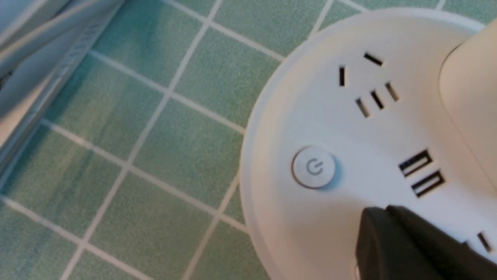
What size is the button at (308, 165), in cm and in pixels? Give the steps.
Physical size ≈ 1.5 cm
Edge pixels: (293, 160), (334, 174)
Size in the image = √((334 - 293)² + (174 - 160)²) = 43 px
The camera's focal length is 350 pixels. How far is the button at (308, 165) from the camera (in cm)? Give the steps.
Distance from the camera = focal length · physical size / size in the image = 350 · 1.5 / 43 = 12.2 cm
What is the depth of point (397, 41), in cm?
13.6
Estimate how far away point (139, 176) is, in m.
0.159
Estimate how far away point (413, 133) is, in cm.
13.1
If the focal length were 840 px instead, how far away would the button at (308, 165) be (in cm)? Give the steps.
Distance from the camera = focal length · physical size / size in the image = 840 · 1.5 / 43 = 29.3 cm
